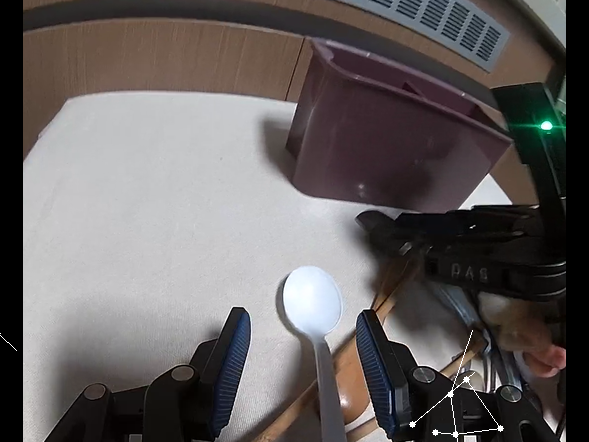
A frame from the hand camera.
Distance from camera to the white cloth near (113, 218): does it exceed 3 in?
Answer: yes
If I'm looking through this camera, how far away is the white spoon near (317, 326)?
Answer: 6.3 in
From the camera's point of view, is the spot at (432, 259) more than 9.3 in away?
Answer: no
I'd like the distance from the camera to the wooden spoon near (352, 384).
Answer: 5.4 in
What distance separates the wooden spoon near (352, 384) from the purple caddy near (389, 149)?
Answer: 6.4 in
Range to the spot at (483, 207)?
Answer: 7.5 in
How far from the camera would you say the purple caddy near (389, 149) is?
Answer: 8.4 in
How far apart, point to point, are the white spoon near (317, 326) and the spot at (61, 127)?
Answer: 11.5 in
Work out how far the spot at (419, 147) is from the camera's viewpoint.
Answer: 8.4 in
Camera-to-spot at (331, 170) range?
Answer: 8.8 in
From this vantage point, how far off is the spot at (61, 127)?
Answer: 8.8 in
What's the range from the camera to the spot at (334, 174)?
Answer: 8.9 in
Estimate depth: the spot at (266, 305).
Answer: 6.5 in
